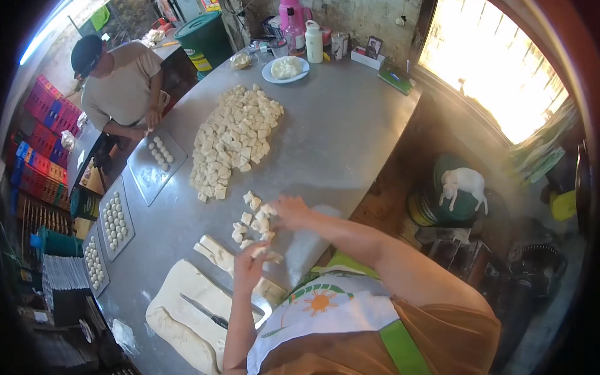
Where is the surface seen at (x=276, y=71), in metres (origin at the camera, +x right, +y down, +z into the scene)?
(-0.117, -0.612, 0.894)

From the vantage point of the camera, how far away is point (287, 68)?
88.8 centimetres

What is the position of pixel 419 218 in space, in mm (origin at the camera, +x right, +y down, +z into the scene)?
(875, 225, 1230)

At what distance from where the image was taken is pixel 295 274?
24.04 inches

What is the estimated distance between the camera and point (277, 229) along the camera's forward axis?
0.667 metres

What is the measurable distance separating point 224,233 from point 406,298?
0.637 m

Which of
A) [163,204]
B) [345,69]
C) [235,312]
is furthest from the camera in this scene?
[345,69]

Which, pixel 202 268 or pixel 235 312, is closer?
pixel 235 312

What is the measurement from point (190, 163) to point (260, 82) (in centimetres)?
55.4

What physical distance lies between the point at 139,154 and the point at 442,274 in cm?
130.7

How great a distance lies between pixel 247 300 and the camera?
386mm

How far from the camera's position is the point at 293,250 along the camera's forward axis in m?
0.646

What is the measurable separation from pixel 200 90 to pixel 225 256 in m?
0.908

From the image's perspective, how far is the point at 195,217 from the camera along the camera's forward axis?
720 mm

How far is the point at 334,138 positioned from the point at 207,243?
0.649 meters

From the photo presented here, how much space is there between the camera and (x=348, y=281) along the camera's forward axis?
14.61 inches

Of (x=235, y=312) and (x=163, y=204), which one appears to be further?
(x=163, y=204)

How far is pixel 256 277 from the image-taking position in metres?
0.410

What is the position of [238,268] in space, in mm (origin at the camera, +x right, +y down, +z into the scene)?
(-141, 188, 406)

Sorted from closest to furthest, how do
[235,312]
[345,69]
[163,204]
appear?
[235,312]
[163,204]
[345,69]

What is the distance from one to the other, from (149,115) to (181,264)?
0.804 meters

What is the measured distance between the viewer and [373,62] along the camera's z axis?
89.2cm

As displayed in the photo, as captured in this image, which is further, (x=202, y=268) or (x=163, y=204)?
(x=163, y=204)
